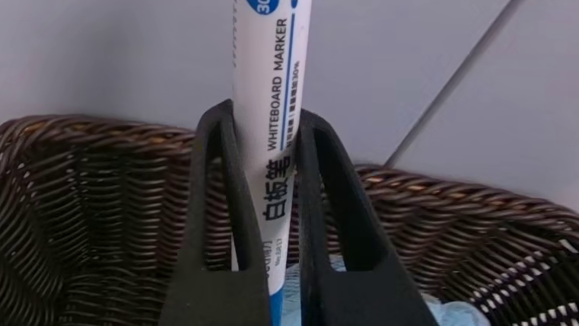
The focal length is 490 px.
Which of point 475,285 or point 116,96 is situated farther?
point 475,285

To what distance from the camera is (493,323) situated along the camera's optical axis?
0.957 ft

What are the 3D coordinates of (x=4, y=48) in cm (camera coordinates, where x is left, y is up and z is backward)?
(11.8, 4.7, -18.7)

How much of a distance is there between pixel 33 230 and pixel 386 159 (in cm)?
17.6

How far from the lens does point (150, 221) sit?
0.256 metres

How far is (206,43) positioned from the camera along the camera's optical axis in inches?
7.38

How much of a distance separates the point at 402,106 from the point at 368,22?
0.165 ft

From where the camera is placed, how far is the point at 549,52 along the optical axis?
0.636 ft

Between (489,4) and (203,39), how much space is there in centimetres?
10.3

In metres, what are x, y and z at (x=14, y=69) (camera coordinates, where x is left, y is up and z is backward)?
(0.119, 0.040, -0.197)

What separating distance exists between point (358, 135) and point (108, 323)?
165 mm

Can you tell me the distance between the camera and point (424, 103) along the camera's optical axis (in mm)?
218

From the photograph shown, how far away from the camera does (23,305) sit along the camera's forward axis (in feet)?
0.730

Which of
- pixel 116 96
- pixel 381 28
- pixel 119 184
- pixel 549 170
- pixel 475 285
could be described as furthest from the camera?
pixel 475 285

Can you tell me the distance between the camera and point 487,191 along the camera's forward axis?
25.9cm

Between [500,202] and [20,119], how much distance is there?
0.234 m

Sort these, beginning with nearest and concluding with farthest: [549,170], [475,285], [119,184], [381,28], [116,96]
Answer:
[381,28]
[116,96]
[119,184]
[549,170]
[475,285]

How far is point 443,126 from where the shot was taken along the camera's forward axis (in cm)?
23.0

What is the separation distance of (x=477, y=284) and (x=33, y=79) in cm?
26.1

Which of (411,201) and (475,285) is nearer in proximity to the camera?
(411,201)

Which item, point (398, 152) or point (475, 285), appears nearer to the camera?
point (398, 152)

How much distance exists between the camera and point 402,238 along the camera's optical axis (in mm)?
278

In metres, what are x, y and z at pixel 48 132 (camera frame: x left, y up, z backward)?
(0.109, 0.014, -0.209)
